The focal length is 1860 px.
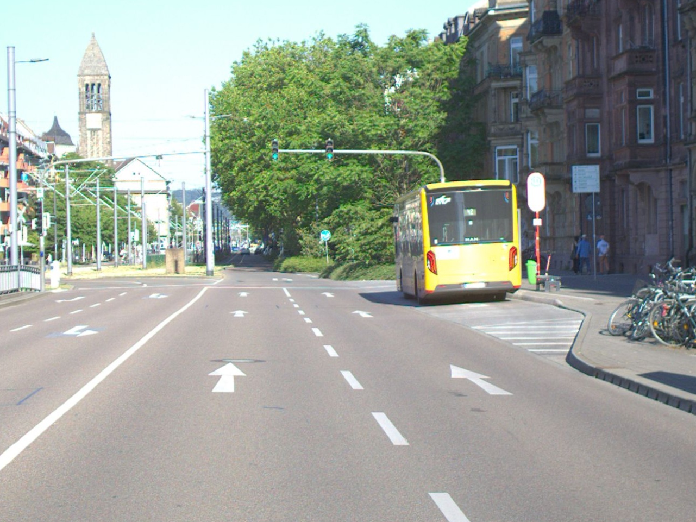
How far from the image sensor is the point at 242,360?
25987mm

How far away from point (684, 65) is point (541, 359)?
4539 cm

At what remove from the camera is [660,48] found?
7175 cm

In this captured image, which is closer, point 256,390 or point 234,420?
point 234,420

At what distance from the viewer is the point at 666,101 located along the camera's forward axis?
71417 mm

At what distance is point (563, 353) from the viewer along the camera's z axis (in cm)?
2838

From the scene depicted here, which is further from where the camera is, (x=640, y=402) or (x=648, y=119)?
(x=648, y=119)

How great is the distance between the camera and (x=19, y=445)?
14.8 metres

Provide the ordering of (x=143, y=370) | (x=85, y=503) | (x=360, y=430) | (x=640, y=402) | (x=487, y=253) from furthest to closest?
(x=487, y=253), (x=143, y=370), (x=640, y=402), (x=360, y=430), (x=85, y=503)

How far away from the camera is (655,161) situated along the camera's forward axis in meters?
71.3

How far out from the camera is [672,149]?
234 ft

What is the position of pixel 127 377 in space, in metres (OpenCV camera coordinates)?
(-2.66, 1.40, 22.39)

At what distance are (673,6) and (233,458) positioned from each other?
59.6m

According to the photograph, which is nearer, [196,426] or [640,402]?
[196,426]

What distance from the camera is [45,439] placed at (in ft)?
50.2

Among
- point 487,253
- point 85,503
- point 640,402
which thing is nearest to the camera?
point 85,503

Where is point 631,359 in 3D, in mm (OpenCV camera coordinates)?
(3755, 1304, 24794)

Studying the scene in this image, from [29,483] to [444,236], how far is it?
37.0 m

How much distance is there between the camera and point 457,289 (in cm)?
4902

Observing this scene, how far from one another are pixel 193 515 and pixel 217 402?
8120mm

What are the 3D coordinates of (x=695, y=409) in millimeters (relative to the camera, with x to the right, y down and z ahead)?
(3457, 1466, 18642)

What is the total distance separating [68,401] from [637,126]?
56492 mm

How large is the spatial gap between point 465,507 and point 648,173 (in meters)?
61.1
